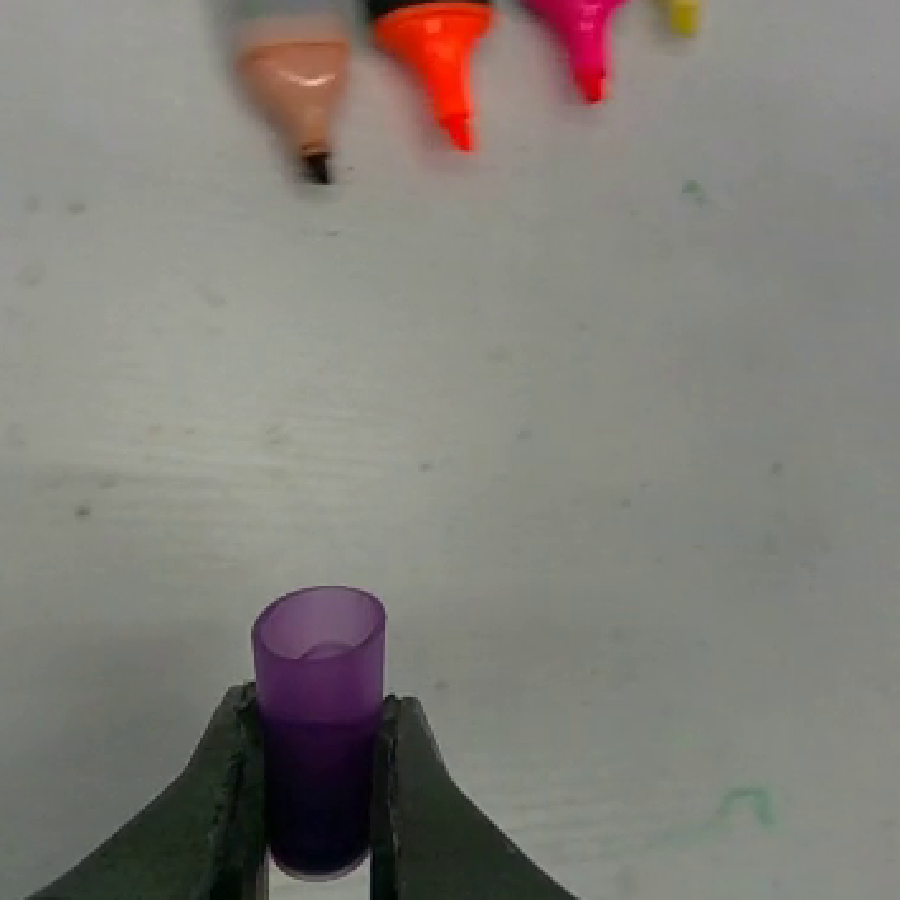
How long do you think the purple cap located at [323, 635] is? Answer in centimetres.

3.8 centimeters

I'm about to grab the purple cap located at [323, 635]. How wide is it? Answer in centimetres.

1.4 centimeters

